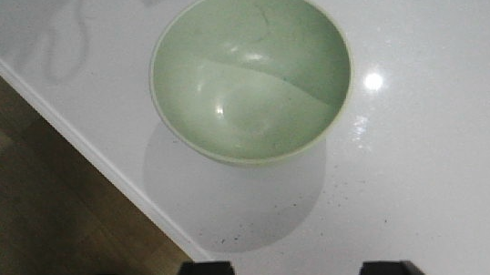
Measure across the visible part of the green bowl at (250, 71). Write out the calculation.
True span ≈ 12.9 cm
Edge pixels: (150, 75), (350, 75)
Span in pixels = 350 - 150 = 200 px
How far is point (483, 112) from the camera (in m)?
0.354
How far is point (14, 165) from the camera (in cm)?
107.4
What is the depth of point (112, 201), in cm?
104.4
